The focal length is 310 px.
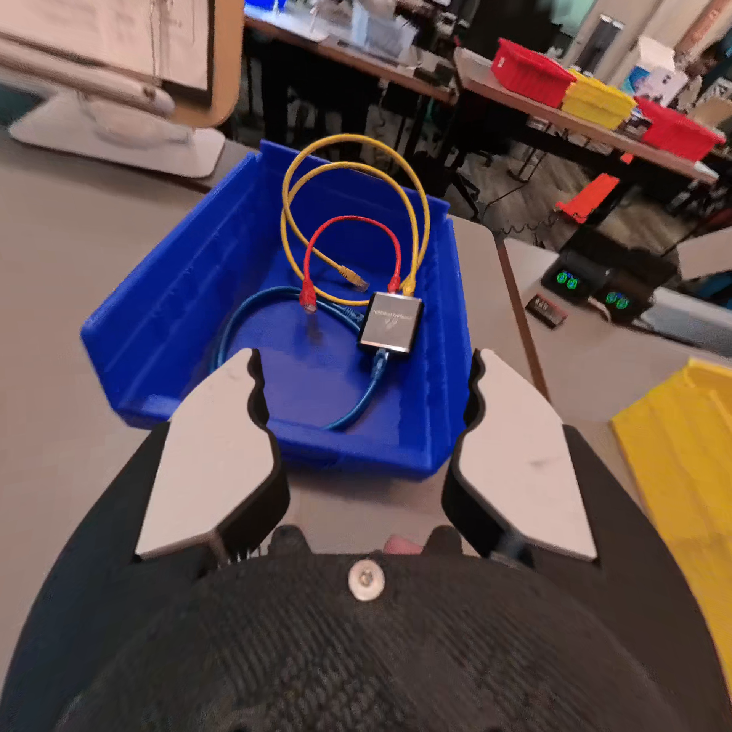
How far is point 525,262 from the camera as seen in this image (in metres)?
0.543

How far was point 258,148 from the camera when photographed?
6.781 ft

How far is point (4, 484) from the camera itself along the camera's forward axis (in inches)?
7.39

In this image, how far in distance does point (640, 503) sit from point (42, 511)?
487 millimetres

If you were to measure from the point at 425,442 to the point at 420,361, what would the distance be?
0.079 metres

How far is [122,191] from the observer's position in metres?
0.372

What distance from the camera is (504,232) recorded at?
7.452ft

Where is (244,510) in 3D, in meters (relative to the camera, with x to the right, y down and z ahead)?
(-0.025, 0.030, 0.064)

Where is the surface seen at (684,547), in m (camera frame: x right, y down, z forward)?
(0.274, 0.156, 0.264)

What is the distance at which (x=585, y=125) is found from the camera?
1.251m

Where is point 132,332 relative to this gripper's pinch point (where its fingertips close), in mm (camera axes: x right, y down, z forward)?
(-138, -12, 37)

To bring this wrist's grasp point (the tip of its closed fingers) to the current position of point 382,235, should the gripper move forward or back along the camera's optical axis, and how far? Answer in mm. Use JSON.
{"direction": "forward", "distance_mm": 228}

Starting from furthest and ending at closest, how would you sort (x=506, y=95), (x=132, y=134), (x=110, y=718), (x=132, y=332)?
(x=506, y=95) → (x=132, y=134) → (x=132, y=332) → (x=110, y=718)

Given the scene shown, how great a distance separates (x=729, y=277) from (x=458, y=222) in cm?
306.5

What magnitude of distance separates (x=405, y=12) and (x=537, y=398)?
9.564 ft

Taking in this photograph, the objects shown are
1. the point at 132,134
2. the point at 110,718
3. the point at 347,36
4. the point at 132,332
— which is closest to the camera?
the point at 110,718

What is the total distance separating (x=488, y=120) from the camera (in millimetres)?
1352

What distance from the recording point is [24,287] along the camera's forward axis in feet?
0.873

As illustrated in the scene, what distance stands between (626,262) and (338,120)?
87.30 inches

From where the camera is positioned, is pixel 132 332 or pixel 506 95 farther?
pixel 506 95

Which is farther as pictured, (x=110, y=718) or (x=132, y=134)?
(x=132, y=134)

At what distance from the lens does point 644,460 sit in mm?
312

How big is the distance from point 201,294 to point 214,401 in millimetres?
191

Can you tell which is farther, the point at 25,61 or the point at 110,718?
the point at 25,61

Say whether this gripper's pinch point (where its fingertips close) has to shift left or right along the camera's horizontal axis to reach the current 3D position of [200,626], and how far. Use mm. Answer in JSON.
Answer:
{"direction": "left", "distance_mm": 24}

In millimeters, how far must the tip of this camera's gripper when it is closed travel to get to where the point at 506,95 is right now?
1594

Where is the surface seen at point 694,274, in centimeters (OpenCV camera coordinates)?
(246.2, -68.7, 230.2)
